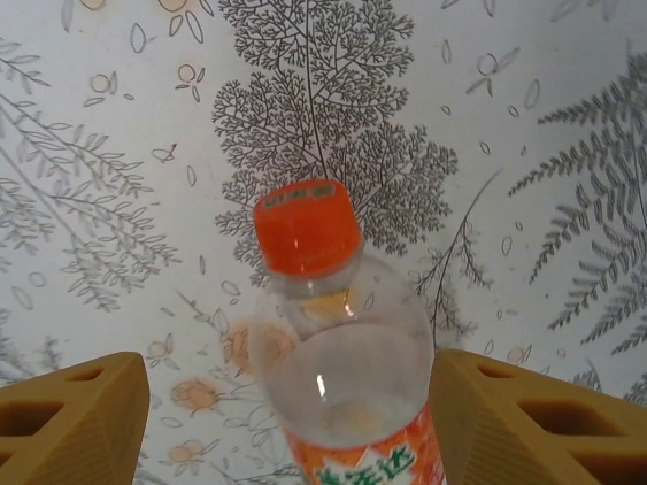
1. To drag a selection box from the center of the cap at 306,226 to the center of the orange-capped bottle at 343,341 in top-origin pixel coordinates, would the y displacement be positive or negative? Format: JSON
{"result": "positive"}
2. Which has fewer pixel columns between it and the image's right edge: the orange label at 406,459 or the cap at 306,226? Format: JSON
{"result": "the orange label"}
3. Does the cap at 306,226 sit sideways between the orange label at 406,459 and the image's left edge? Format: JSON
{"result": "yes"}
